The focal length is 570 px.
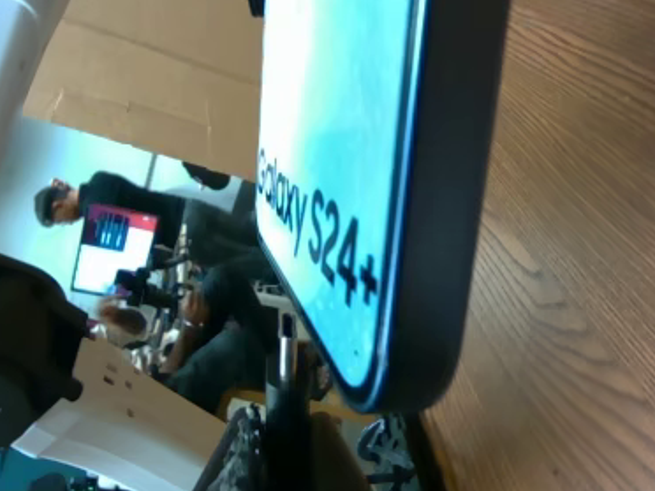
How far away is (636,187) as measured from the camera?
0.389 metres

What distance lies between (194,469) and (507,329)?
0.268 m

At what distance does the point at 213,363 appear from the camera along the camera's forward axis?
1774 mm

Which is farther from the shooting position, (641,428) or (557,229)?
(557,229)

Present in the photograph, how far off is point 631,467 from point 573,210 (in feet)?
0.596

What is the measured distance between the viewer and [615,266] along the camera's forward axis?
1.288 feet

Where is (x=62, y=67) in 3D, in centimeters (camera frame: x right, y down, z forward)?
(-34.4, -23.0, 71.5)

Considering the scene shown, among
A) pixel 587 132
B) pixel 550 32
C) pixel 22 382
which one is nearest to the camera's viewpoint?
pixel 22 382

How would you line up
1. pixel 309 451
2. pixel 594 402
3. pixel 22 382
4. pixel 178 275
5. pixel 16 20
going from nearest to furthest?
pixel 309 451 < pixel 16 20 < pixel 22 382 < pixel 594 402 < pixel 178 275

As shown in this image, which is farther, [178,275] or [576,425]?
[178,275]

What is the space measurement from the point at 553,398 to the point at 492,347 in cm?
8.2

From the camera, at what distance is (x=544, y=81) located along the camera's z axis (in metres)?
0.502

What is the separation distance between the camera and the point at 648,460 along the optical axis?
342 mm

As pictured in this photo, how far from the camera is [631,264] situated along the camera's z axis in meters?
0.381

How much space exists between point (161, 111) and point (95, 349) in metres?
0.450

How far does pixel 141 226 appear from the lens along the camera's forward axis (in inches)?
98.12

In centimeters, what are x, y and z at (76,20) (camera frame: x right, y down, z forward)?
(-31.8, -28.5, 69.6)

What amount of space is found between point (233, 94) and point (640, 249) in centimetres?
55.2

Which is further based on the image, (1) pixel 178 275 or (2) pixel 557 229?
(1) pixel 178 275

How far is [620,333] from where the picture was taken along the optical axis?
0.377 metres

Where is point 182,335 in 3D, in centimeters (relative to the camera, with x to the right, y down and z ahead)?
(-49.7, 30.5, 193.1)

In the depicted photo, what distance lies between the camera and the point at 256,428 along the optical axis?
8.2 centimetres

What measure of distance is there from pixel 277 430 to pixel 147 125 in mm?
748
